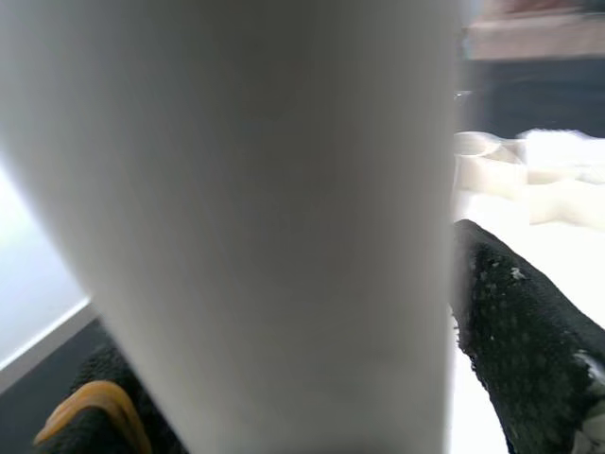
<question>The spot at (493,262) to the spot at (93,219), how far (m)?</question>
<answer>~0.07 metres</answer>
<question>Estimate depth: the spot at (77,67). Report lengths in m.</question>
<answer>~0.04 metres</answer>
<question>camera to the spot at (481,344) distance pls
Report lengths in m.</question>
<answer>~0.07 metres</answer>
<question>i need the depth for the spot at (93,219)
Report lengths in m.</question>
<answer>~0.05 metres</answer>
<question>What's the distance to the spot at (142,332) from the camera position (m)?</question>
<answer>~0.06 metres</answer>
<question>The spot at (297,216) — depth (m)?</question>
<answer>~0.05 metres</answer>
